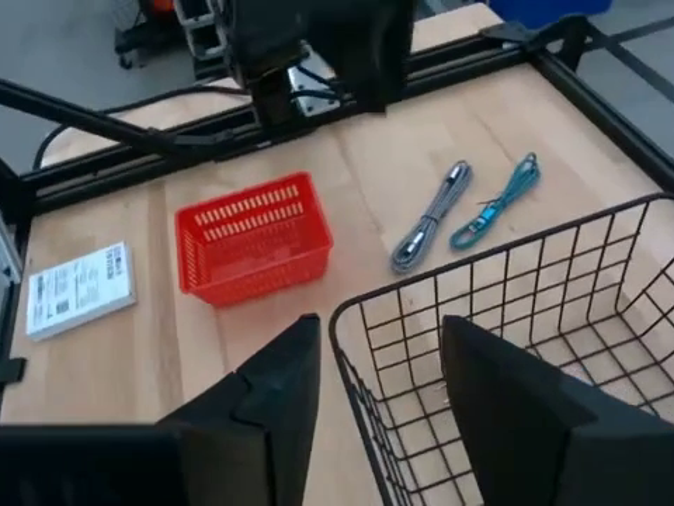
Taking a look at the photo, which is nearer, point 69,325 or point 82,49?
point 69,325

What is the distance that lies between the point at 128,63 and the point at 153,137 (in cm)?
229.8

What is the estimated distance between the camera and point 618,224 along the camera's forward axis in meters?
0.466

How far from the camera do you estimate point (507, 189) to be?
506 mm

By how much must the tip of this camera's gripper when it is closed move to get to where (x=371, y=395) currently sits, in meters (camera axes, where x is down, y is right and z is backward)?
(0.104, 0.019, -0.284)

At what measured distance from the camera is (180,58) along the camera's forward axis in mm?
2444

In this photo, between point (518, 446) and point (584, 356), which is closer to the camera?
point (518, 446)

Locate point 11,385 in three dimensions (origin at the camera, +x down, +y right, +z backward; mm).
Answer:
(135, -331, -457)

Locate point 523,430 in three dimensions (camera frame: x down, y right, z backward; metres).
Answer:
(0.027, 0.028, -0.068)

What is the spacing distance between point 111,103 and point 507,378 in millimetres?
2613

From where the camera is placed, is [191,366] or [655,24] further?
[655,24]

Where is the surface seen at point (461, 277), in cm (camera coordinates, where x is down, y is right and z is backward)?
(2.5, 12.4, -45.8)

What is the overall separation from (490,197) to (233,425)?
500 millimetres

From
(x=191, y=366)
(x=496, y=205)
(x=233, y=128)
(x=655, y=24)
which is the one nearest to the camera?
(x=191, y=366)

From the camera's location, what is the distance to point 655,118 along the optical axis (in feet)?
5.580

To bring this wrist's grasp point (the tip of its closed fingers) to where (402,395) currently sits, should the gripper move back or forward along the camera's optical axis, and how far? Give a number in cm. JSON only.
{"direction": "forward", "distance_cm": 28.7}

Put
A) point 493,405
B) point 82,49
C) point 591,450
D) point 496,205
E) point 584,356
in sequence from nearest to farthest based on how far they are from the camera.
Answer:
point 591,450, point 493,405, point 584,356, point 496,205, point 82,49

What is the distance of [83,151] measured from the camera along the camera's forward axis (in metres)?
0.655

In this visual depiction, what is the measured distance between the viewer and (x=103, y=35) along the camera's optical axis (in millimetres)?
2747

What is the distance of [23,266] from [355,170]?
1.400 ft

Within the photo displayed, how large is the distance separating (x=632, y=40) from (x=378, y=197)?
2.113 meters

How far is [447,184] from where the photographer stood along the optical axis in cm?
52.2

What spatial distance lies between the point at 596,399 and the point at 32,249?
660 mm

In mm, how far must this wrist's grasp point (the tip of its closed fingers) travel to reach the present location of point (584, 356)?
355

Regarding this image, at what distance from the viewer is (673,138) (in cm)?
163.1

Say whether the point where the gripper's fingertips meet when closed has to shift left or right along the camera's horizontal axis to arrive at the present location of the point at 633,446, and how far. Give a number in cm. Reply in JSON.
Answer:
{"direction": "right", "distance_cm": 2.0}

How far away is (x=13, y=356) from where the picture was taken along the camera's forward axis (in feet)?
1.567
